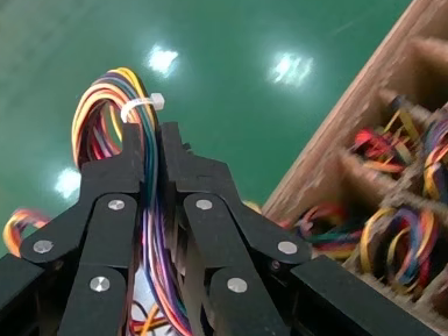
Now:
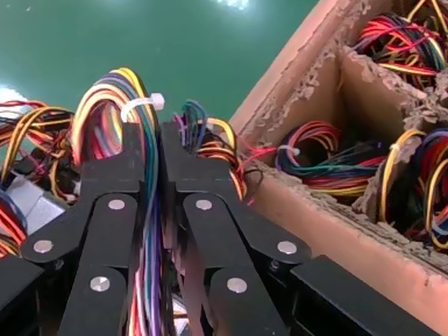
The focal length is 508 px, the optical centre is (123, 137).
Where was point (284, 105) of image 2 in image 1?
[299, 191]
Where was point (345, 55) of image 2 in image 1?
[342, 155]
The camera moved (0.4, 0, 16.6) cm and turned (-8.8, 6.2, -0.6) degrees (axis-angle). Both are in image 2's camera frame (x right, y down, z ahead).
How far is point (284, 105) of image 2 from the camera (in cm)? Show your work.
In image 1: (299, 191)
Lens distortion: small
With the camera's turn undone = (299, 191) rotated by (8.8, -6.2, 0.6) degrees = (239, 114)
Disparity in x = 239 - 284 = -45 px
Pixels from centre = 239 - 123 = 116 px
Depth = (focal length × move right - pixels from centre × move ahead) / disparity = (508 × 0.4 - 116 × 16.6) / (-45) = (203.2 - 1925.6) / (-45) = -1722.4 / (-45) = 38.3 cm
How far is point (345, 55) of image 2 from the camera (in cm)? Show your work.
In image 1: (342, 155)
Lens distortion: small
With the camera's turn undone = (342, 155) rotated by (8.8, -6.2, 0.6) degrees = (281, 79)
Disparity in x = 281 - 345 = -64 px
Pixels from centre = 281 - 123 = 158 px
Depth = (focal length × move right - pixels from centre × move ahead) / disparity = (508 × 0.4 - 158 × 16.6) / (-64) = (203.2 - 2622.8) / (-64) = -2419.6 / (-64) = 37.8 cm
